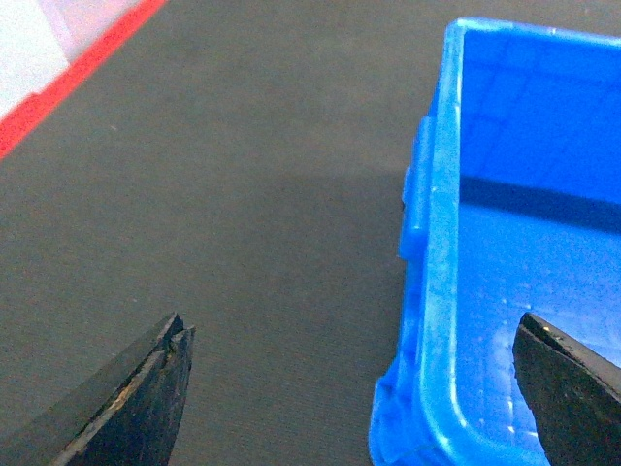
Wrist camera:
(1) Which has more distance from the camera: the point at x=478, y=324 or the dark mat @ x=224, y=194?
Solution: the dark mat @ x=224, y=194
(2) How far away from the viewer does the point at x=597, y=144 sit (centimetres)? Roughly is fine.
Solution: roughly 37cm
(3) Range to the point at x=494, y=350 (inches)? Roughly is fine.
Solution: roughly 13in
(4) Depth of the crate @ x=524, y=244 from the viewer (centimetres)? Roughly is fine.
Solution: roughly 39cm
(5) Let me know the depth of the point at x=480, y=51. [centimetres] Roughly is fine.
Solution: roughly 33cm
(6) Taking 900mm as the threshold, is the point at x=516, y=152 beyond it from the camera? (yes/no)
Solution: no
